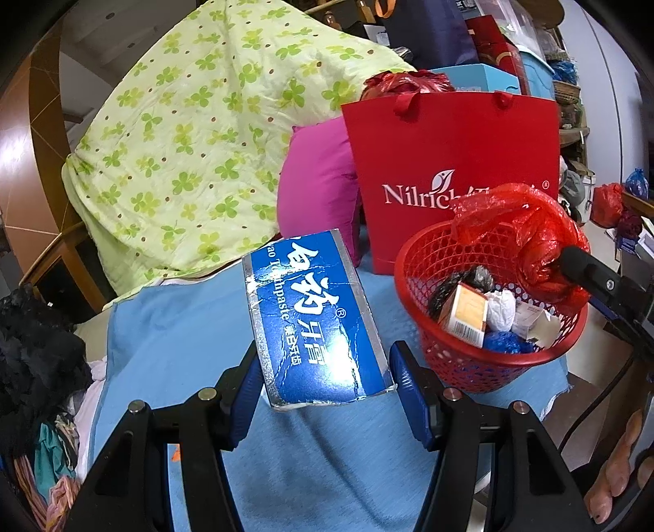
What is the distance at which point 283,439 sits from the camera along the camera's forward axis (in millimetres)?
273

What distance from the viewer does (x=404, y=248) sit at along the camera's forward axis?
29.8 cm

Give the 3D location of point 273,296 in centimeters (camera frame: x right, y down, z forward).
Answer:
(-2.5, 0.8, 11.6)

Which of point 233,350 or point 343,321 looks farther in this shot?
point 233,350

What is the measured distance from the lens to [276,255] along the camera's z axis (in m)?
0.126

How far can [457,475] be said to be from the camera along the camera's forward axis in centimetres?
4.2

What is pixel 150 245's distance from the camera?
2.618 ft

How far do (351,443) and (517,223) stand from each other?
27.8 centimetres

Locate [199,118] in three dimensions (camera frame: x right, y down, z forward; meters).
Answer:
(-0.540, -0.688, 0.803)

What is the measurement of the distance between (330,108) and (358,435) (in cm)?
77.3

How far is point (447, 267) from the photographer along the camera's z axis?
351 mm

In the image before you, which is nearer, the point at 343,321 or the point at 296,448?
the point at 343,321

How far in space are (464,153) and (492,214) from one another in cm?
21.1

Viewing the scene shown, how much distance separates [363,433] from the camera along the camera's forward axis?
25.8 cm

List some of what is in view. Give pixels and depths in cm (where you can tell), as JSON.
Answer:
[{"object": "blue cloth", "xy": [172, 327], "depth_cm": 58.2}, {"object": "orange carton", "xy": [464, 313], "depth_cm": 24.8}, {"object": "basket", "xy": [487, 368]}, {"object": "blue toothpaste box", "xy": [313, 323], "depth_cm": 11.1}]

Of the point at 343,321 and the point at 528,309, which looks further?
the point at 528,309

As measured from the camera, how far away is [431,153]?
11.39 inches

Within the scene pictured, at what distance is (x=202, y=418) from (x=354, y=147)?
39.9cm
